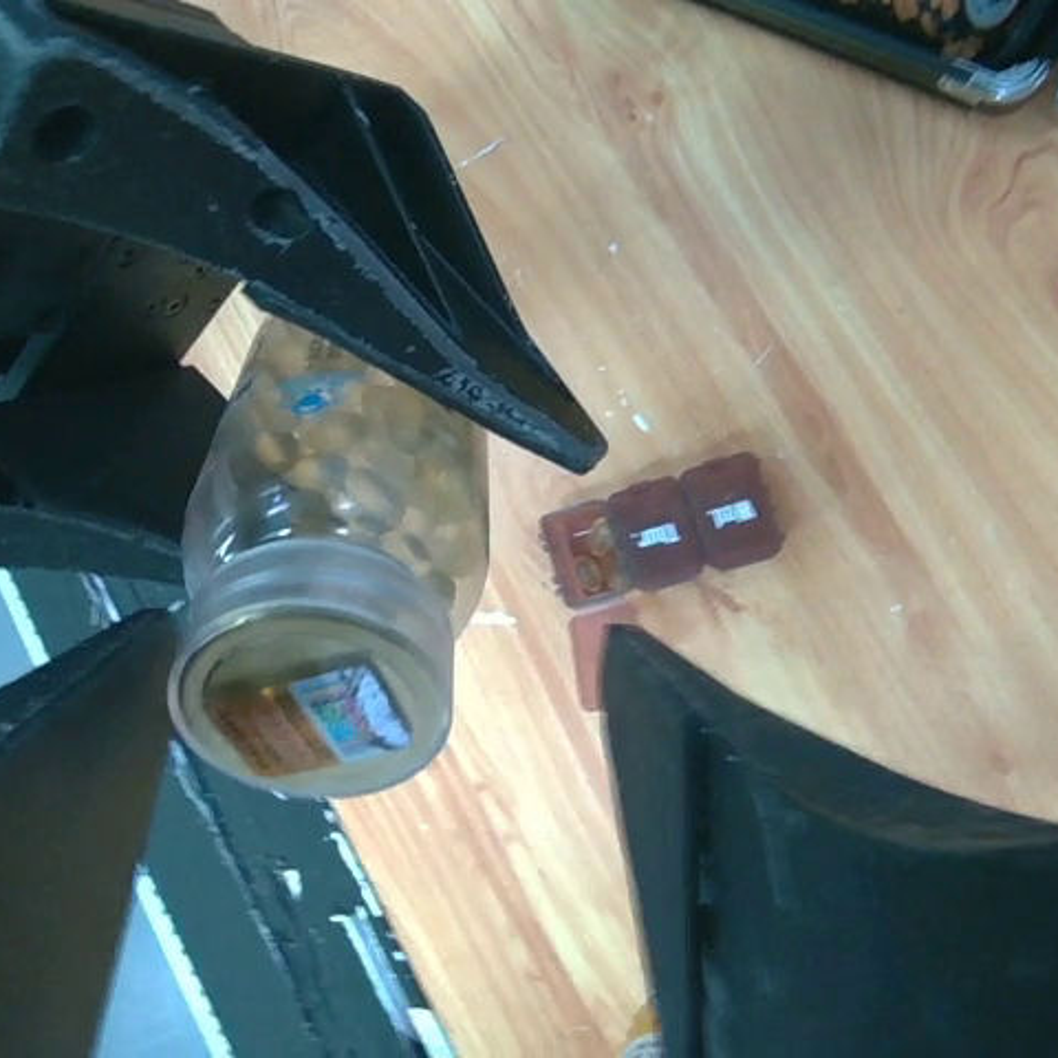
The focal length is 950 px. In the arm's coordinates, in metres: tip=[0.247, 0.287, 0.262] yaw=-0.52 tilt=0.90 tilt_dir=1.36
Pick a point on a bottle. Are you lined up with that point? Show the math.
Bottle: pixel (338, 516)
Spot straight below the gripper: (385, 637)
Offset right in the image ≈ 0.000 m
Offset up in the image ≈ 0.020 m
Image right, in the arm's axes = (cos(yaw), sin(yaw)) = (cos(-0.52), sin(-0.52)) = (0.868, -0.497)
Image up, in the arm's axes = (-sin(yaw), cos(yaw)) = (0.497, 0.868)
Move = offset right · image right + offset up · image up = 0.000 · (0.868, -0.497) + 0.020 · (0.497, 0.868) = (0.010, 0.017) m
Target = tip + move = (0.247, 0.287) + (0.010, 0.017) = (0.257, 0.304) m
Length of the move = √(0.010² + 0.017²) = 0.01972 m
Lined up (within 0.02 m)? 0.01972 < 0.02, so yes
